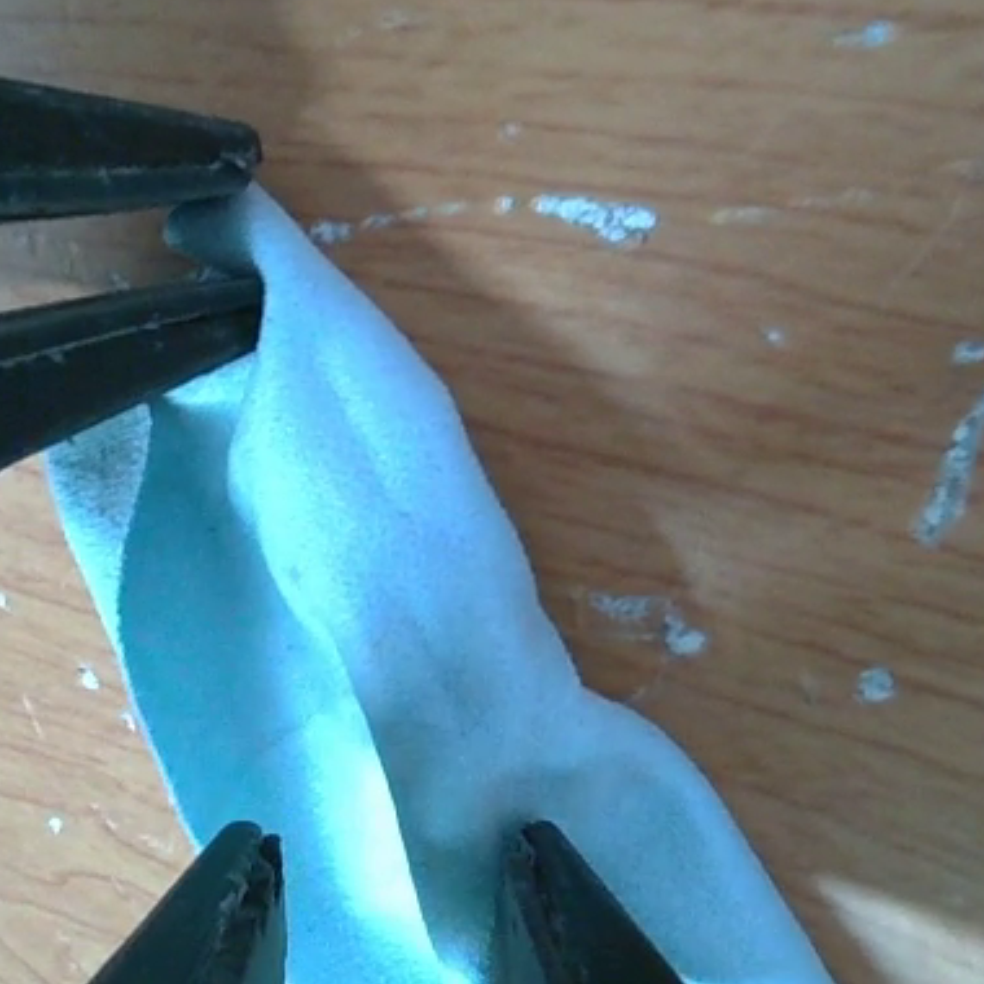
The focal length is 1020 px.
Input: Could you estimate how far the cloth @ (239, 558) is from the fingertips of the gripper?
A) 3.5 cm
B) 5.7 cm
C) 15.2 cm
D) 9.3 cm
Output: A) 3.5 cm
